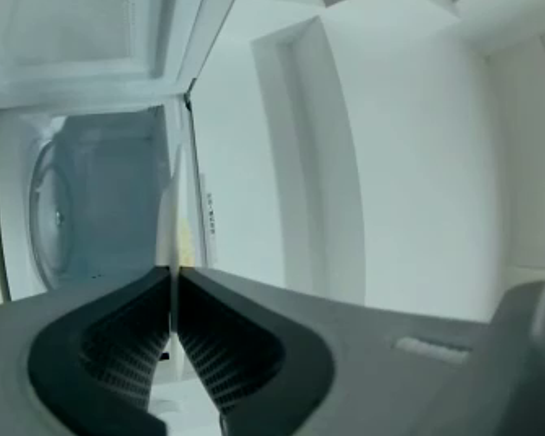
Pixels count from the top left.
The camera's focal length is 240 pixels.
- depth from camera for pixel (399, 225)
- 0.766 m or so.
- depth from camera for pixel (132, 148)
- 0.435 m or so.
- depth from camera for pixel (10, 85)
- 0.112 m or so.
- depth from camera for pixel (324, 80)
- 0.642 m or so.
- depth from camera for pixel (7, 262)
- 0.170 m or so.
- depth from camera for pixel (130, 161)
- 0.439 m or so.
